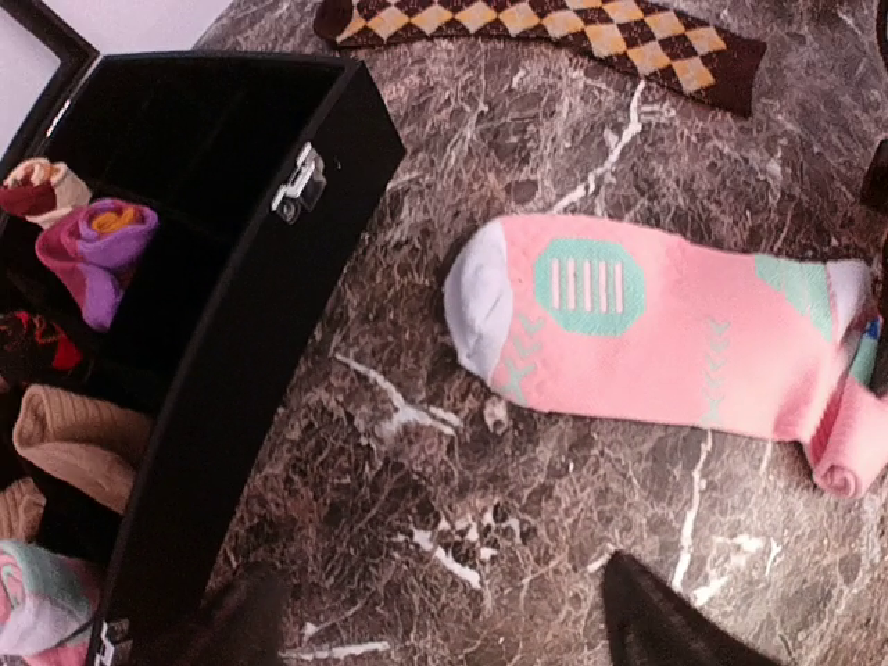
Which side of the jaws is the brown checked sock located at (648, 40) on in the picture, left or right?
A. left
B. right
B.
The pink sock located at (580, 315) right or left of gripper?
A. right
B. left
A.
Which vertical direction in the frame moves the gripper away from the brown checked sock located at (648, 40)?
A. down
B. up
A.
